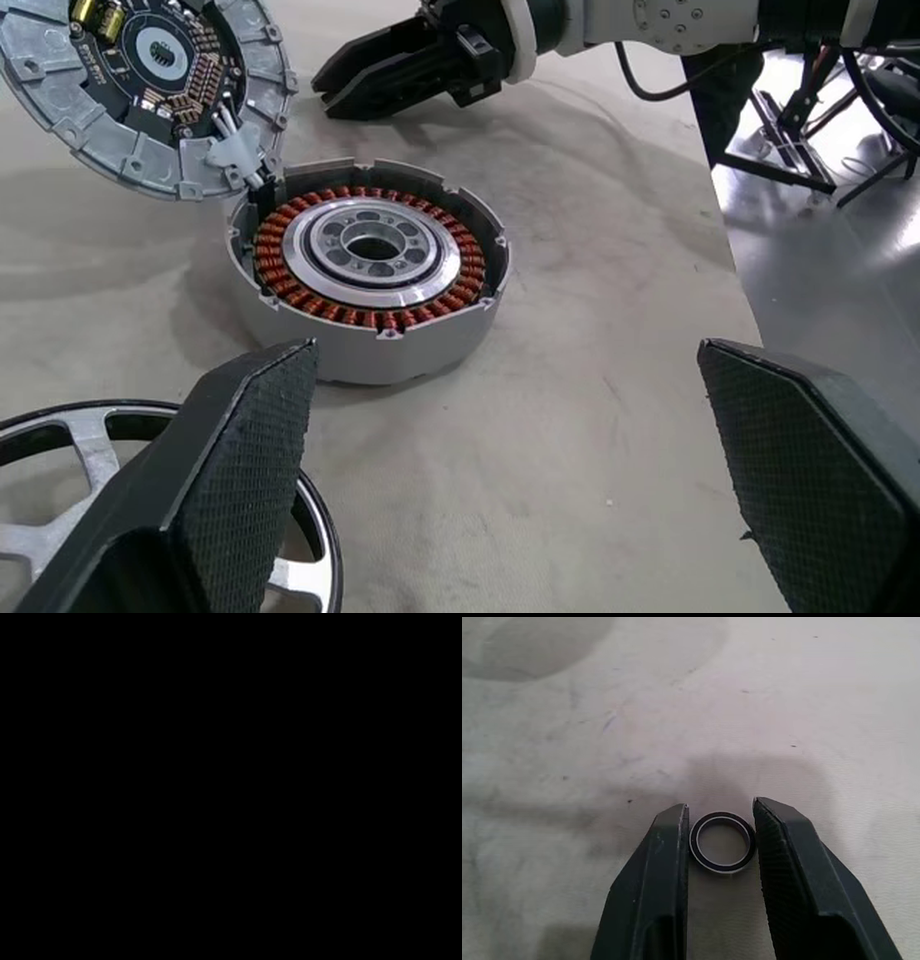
Need depth of the surface at (796, 795) from the camera. Report lengths in centimetres. No need to be exact. Just the number. 11
What's the camera depth reading for the surface at (894, 868) (centimetres)? No need to be exact. Just the number. 10
Quick one: depth of the surface at (743, 895) (centimetres)? No need to be exact. Just the number. 9
Out of the surface at (595, 790) and the surface at (707, 680), which is closer in? surface at (595, 790)
